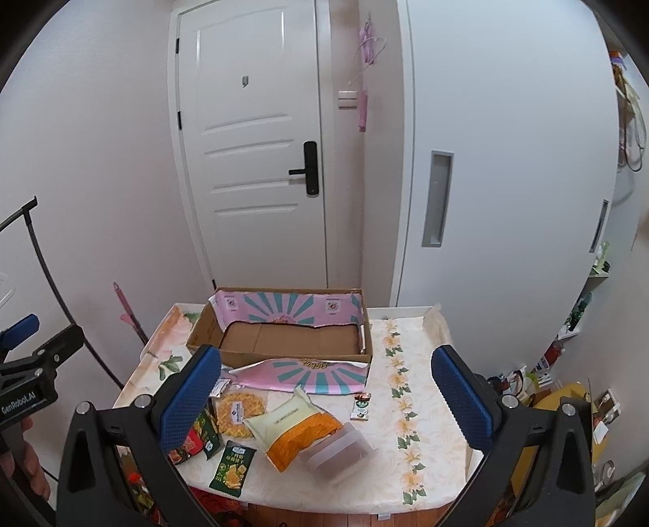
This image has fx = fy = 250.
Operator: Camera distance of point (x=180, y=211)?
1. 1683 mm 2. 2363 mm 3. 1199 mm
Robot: 3
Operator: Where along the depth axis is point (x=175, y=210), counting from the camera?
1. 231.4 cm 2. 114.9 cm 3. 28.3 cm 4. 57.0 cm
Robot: 2
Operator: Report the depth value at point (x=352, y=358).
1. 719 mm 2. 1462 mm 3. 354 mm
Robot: 3
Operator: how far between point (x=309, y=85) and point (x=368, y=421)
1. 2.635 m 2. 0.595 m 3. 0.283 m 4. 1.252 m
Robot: 4
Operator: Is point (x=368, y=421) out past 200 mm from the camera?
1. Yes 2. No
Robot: 1
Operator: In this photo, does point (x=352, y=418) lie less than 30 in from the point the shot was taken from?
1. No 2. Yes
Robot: 2
